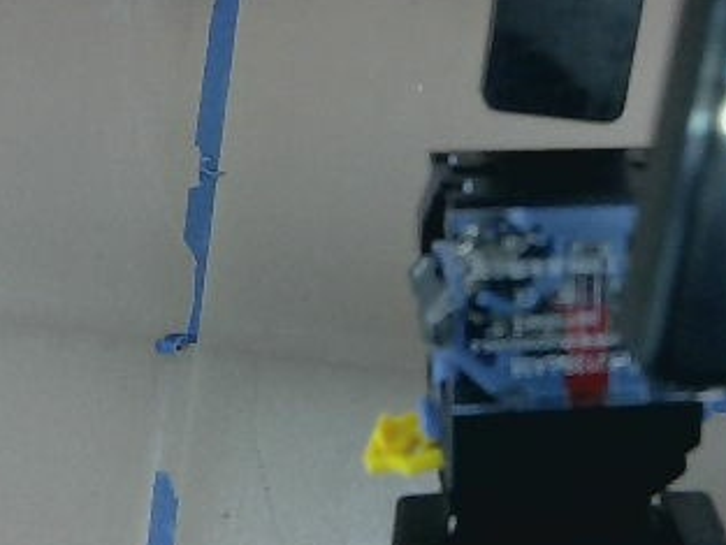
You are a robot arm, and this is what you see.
distance from camera to the point at (119, 272)?
a. 428 millimeters
b. 801 millimeters

a

distance from camera to the point at (483, 386)?
a. 75 millimeters
b. 46 millimeters
c. 121 millimeters

c

distance from camera to the point at (42, 448)?
a. 739 millimeters
b. 437 millimeters

b

